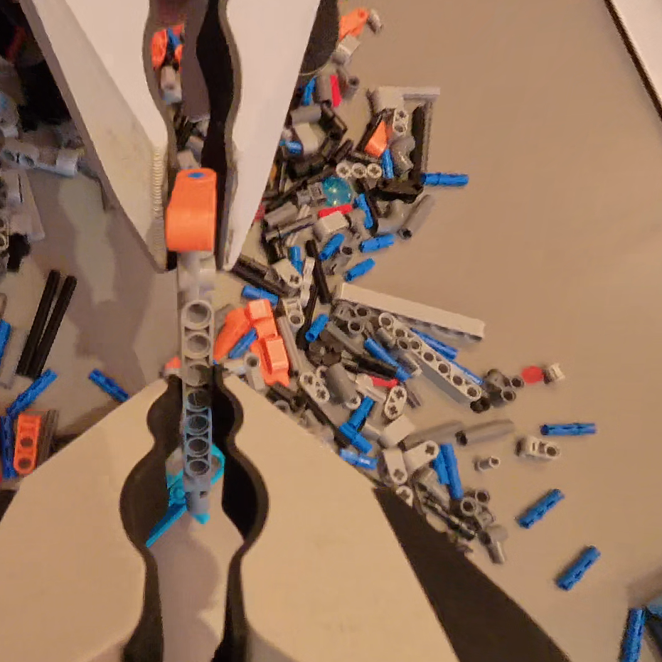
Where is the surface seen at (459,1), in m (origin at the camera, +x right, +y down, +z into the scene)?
(0.061, -0.175, 0.379)

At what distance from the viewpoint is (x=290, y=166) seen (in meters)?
0.288

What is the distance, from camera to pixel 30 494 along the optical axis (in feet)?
0.264

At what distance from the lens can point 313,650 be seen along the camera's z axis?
0.065 meters

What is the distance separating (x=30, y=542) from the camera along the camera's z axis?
0.233ft

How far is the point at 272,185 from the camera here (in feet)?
0.924

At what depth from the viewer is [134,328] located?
0.756 feet

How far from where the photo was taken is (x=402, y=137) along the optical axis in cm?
31.5

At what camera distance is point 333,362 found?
0.832 feet

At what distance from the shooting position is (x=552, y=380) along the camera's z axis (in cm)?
29.1
